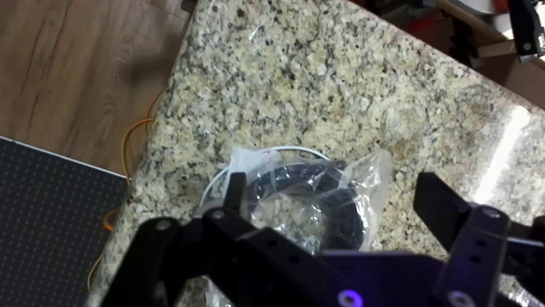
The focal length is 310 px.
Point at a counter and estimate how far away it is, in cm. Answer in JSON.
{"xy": [294, 94], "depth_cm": 29.4}
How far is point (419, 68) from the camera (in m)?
0.317
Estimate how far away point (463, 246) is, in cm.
9.0
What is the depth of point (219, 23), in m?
0.271
